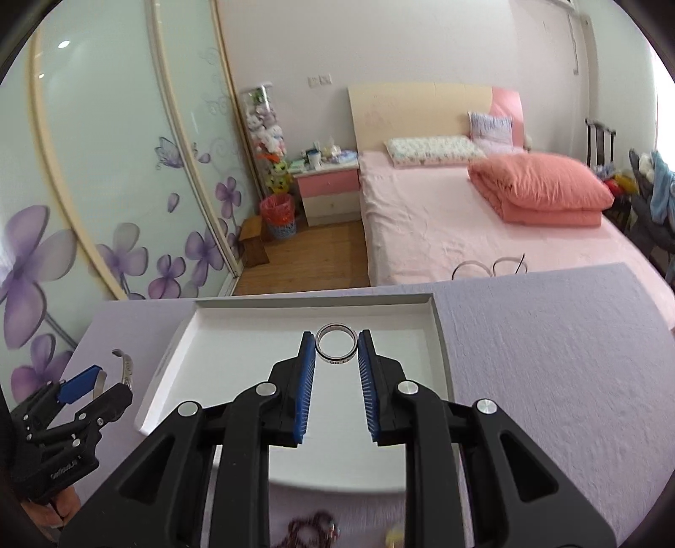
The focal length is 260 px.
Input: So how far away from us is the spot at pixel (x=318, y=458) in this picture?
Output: Approx. 0.19 meters
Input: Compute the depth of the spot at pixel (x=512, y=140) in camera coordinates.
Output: Approx. 1.60 meters
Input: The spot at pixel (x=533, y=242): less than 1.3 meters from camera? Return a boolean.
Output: True
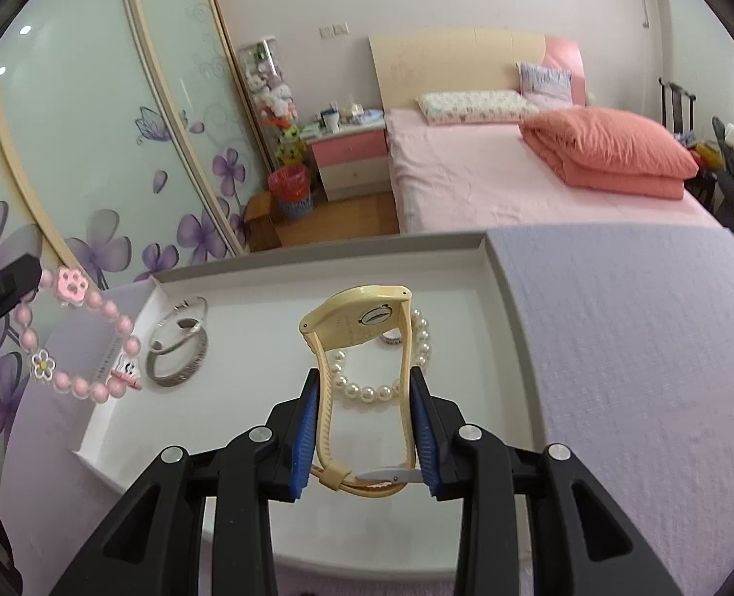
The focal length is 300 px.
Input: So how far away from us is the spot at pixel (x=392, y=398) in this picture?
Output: Approx. 0.17 meters
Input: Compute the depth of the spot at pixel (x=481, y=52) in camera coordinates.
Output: Approx. 1.33 meters
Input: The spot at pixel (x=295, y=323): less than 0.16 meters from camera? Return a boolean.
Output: False
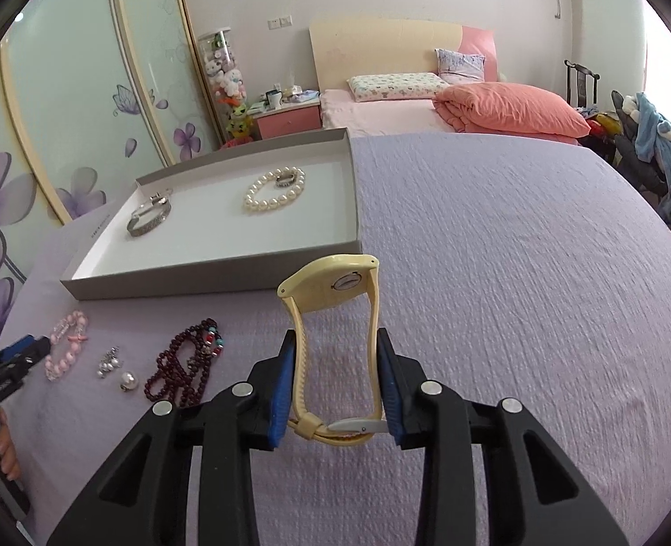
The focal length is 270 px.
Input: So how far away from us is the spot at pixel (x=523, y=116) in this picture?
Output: Approx. 0.79 meters
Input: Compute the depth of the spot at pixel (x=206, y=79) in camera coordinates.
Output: Approx. 1.50 meters
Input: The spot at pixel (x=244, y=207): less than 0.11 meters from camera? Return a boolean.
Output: False
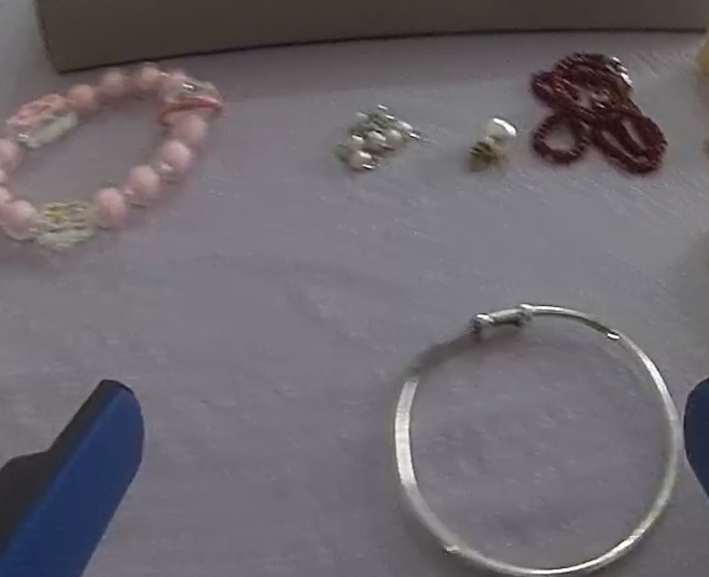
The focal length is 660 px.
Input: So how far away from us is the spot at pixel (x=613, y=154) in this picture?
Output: Approx. 0.22 meters
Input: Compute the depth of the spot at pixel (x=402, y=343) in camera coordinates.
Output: Approx. 0.17 meters
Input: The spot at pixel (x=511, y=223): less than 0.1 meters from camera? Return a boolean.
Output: False
